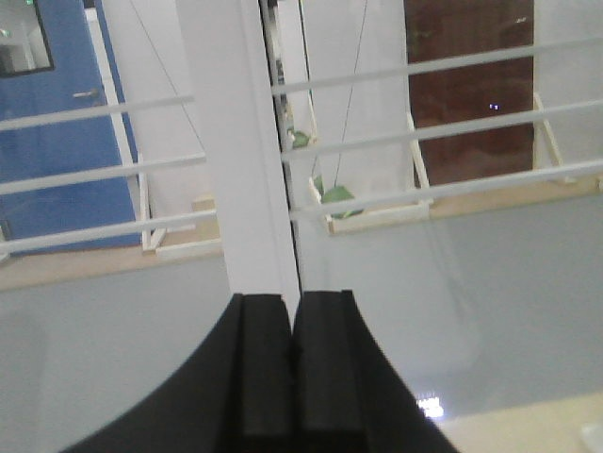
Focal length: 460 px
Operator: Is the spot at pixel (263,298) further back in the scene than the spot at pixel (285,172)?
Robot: no
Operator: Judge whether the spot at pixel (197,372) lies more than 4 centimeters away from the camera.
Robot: yes
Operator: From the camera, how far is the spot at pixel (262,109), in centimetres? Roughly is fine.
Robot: 48
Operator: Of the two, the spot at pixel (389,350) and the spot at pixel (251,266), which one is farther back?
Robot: spot at pixel (389,350)
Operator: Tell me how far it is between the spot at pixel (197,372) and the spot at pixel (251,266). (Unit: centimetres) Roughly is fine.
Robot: 44
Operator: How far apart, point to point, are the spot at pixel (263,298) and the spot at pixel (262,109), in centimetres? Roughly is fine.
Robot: 39
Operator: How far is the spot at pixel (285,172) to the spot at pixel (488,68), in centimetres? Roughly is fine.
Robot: 25
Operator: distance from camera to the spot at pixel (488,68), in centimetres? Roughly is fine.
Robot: 51
